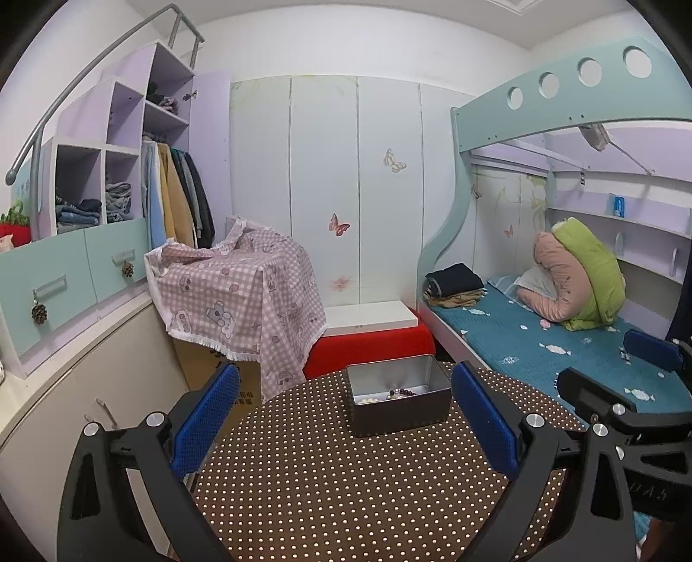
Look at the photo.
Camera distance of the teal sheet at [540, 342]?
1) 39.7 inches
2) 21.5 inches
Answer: 1
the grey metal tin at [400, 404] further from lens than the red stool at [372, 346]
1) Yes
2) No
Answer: 2
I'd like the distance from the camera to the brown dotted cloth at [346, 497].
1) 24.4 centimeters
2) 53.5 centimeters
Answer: 1
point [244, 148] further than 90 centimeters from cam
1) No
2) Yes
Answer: 2
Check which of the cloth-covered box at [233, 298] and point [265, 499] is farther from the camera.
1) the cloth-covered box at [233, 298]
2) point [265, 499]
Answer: 1
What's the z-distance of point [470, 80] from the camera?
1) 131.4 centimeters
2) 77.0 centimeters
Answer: 1
